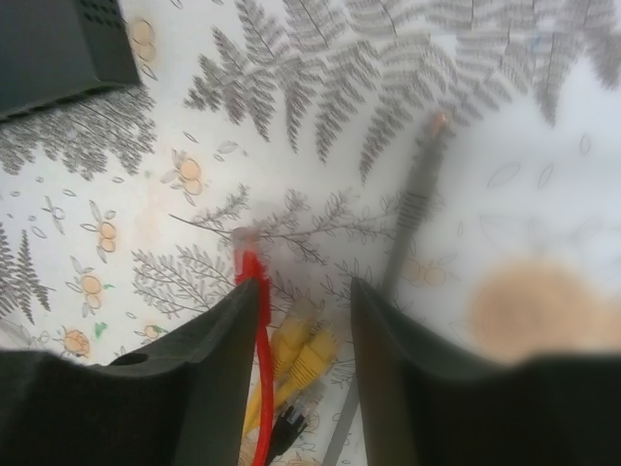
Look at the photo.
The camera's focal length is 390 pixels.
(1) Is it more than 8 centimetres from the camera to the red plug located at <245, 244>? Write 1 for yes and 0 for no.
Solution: 1
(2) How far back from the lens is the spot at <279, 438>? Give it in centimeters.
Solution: about 18 centimetres
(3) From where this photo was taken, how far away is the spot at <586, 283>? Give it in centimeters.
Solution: about 14 centimetres
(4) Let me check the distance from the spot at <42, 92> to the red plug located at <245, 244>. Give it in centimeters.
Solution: about 10 centimetres
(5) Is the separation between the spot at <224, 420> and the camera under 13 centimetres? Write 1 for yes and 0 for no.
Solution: 1
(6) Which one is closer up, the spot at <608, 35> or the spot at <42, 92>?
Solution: the spot at <608, 35>
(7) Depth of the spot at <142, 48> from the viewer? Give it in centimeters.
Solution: about 17 centimetres
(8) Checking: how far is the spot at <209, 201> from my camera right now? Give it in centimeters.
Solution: about 18 centimetres
